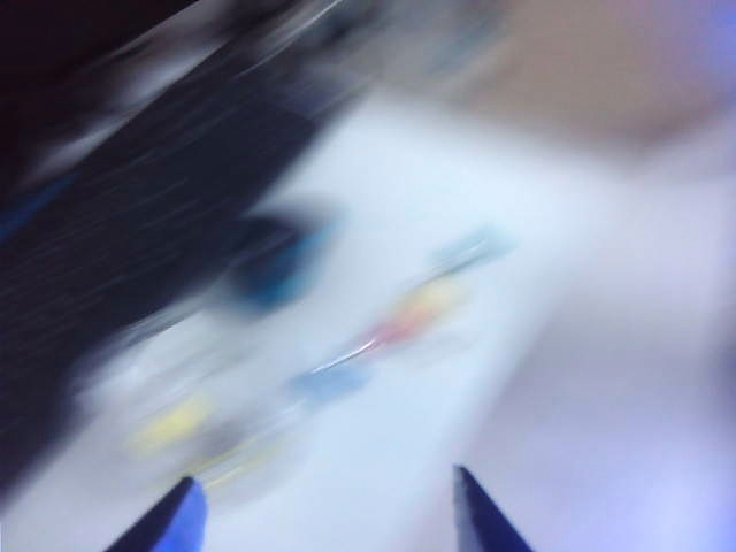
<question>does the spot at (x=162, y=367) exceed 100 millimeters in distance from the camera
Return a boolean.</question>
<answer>True</answer>
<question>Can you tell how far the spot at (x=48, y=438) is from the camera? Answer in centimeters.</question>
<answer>29.4 centimeters from the camera.</answer>
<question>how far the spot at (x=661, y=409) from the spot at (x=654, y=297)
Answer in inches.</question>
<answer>It's about 2.9 inches.</answer>
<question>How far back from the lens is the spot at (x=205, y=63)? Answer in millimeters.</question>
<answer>The spot at (x=205, y=63) sits about 465 millimeters away.</answer>
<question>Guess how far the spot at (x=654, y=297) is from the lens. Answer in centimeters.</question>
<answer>Around 35.5 centimeters.</answer>
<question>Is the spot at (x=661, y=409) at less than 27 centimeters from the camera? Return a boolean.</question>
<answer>False</answer>
